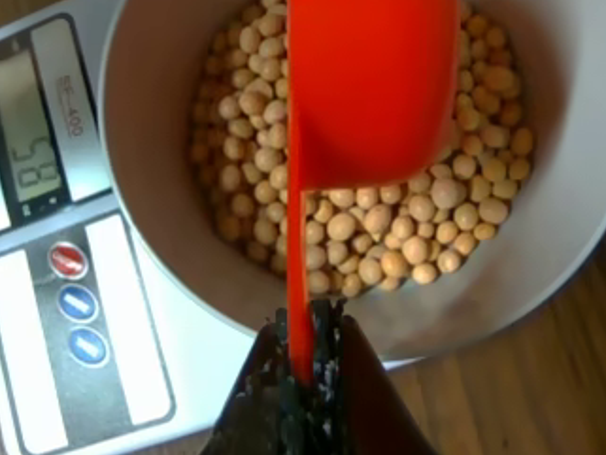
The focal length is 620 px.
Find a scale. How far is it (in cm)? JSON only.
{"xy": [116, 357], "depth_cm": 19.3}
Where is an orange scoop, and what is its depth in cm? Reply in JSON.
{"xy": [370, 16], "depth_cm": 10.4}
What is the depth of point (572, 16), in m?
0.141
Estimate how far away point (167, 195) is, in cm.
15.5
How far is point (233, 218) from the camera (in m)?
0.168
